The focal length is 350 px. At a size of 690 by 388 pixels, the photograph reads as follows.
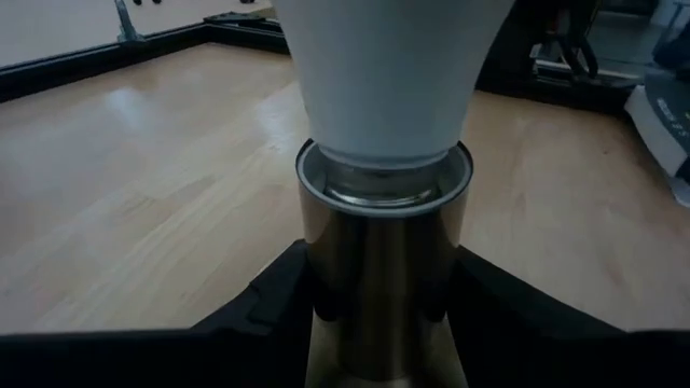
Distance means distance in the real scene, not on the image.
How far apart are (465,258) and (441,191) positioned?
1.10 inches

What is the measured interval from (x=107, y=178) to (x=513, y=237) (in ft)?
0.74

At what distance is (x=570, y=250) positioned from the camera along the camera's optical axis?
0.574 ft

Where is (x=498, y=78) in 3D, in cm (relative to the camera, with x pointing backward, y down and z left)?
(-34.9, -11.9, -15.2)

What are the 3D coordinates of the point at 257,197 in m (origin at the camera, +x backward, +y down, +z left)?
(-0.191, 0.001, 0.050)

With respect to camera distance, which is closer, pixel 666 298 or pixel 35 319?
pixel 35 319

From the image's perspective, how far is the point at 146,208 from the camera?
0.18 m

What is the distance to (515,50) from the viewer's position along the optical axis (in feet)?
1.09

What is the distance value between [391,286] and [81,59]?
0.38 metres

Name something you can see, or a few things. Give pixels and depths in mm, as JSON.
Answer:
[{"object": "metallic socket", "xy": [383, 232], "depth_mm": 71}]

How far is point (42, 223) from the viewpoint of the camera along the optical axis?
164 millimetres

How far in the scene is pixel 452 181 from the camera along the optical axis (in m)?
0.07

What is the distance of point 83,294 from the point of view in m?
0.13

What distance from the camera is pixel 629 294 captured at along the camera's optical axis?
154 mm

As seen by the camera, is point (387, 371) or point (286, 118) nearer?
point (387, 371)

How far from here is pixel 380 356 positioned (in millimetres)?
97

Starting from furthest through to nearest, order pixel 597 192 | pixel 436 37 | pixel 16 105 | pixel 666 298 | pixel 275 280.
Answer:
pixel 16 105
pixel 597 192
pixel 666 298
pixel 275 280
pixel 436 37

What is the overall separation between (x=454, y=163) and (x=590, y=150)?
0.844 feet
